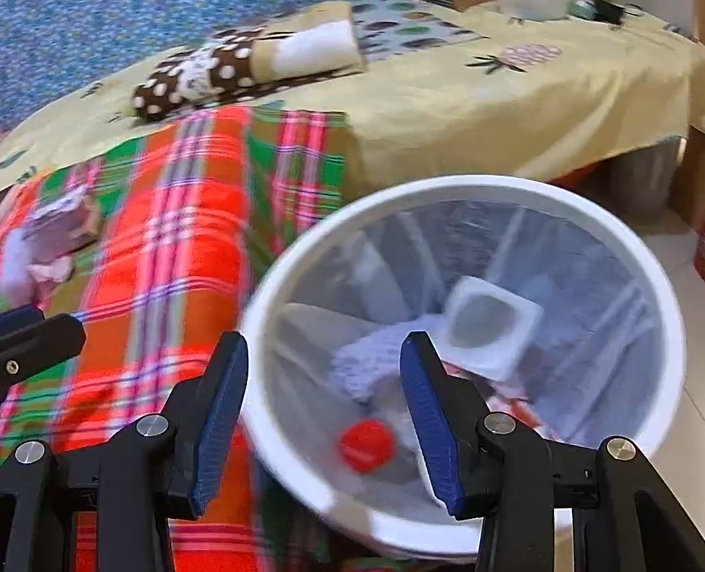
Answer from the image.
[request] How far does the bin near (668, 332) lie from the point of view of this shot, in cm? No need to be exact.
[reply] 17
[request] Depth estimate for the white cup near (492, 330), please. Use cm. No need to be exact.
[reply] 28
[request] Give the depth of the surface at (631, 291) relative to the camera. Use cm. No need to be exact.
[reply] 21
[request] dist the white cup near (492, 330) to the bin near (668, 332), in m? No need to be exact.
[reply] 0.13
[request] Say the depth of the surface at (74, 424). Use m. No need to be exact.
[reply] 0.20
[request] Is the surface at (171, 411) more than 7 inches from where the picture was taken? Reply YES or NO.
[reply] NO
